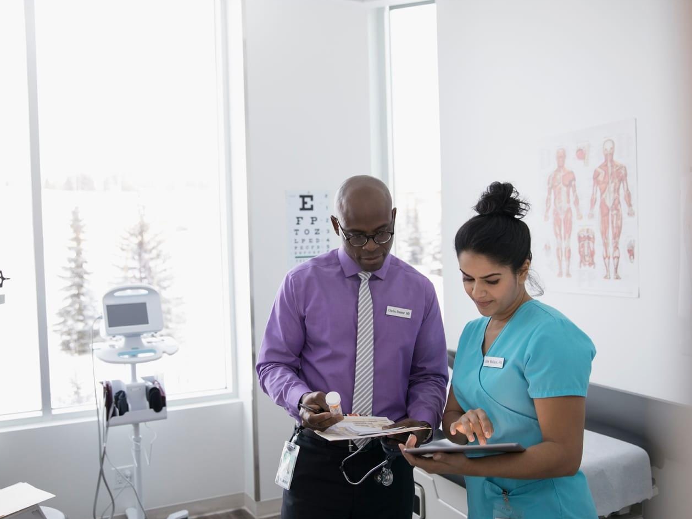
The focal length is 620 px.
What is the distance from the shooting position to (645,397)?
2415 mm

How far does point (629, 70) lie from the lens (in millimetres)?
2466

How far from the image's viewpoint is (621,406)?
8.25ft

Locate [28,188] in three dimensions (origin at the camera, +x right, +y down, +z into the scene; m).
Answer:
(-1.80, -0.40, 3.52)

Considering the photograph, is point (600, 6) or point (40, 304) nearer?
point (600, 6)

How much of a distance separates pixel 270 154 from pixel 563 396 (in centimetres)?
270

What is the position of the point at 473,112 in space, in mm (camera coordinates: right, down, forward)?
(694, -797, 3403)

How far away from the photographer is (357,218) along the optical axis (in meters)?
1.71

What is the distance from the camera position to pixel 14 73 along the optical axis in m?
3.47

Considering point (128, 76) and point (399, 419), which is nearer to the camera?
point (399, 419)

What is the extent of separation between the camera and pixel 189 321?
395cm

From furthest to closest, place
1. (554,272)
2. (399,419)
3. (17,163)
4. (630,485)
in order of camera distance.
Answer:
(17,163) → (554,272) → (630,485) → (399,419)

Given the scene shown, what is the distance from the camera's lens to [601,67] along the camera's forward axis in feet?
8.55

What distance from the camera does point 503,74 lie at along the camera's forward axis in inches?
125

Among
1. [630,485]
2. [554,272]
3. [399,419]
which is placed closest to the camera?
[399,419]

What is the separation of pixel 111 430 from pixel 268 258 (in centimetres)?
132

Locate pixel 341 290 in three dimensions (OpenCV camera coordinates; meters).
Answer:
(-0.01, 0.09, 1.81)

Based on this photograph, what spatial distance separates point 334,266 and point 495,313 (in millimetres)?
502

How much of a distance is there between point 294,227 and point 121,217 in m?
1.04

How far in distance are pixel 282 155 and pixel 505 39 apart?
1412 mm

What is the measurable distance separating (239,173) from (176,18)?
3.44ft

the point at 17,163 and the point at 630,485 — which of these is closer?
the point at 630,485

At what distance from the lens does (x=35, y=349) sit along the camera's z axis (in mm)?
3532
